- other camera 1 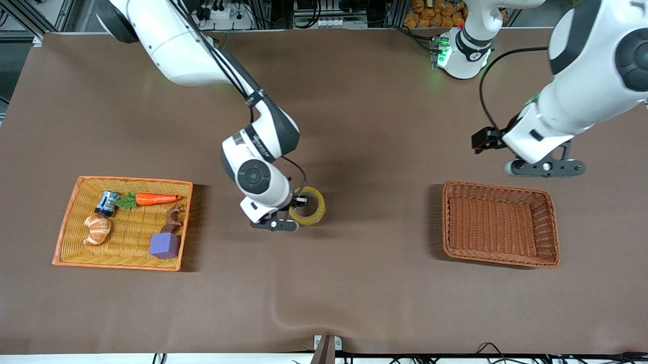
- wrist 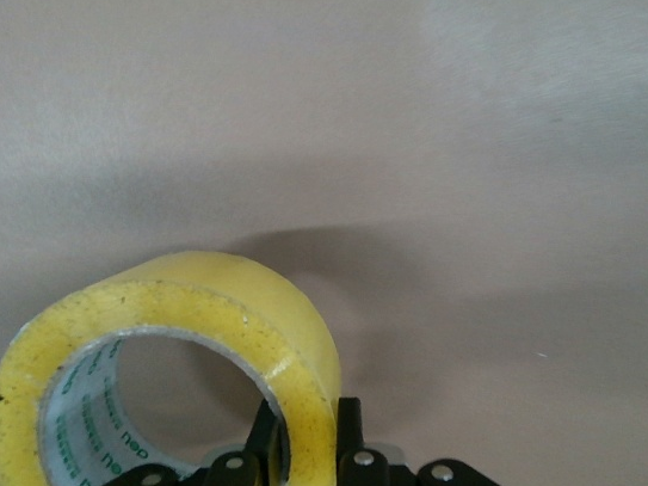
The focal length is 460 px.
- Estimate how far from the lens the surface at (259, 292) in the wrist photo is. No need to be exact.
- 143 millimetres
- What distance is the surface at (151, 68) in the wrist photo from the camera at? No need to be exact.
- 207 millimetres
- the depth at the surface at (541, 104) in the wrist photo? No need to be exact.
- 193 millimetres
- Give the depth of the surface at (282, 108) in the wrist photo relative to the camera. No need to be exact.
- 205 millimetres
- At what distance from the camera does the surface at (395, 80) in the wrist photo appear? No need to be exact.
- 198 millimetres
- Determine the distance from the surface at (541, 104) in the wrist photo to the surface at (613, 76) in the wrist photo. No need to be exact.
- 31 millimetres
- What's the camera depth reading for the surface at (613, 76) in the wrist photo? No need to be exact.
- 188 millimetres
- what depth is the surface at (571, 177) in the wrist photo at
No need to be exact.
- 197 millimetres
